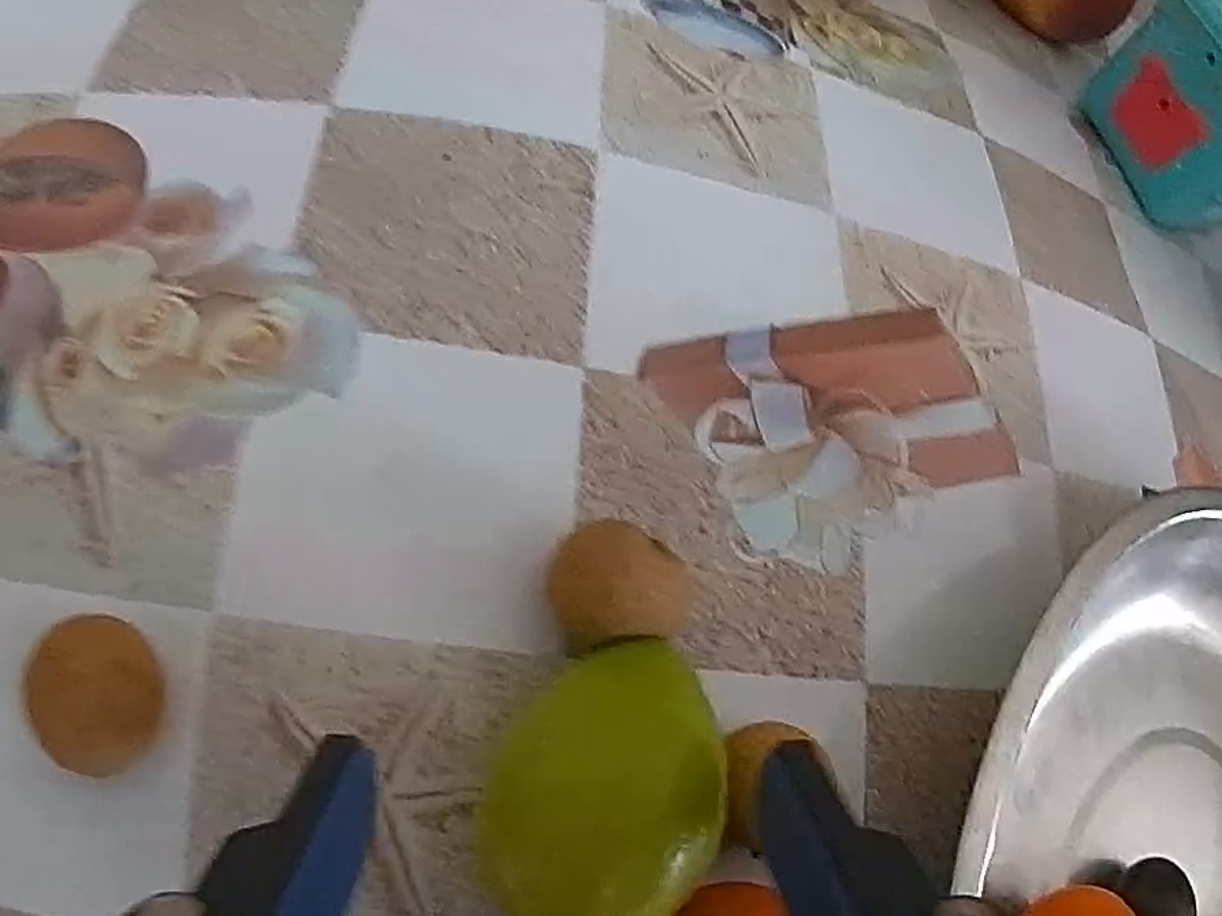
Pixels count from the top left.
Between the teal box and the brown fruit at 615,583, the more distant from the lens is the teal box.
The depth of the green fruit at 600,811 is 12 centimetres.
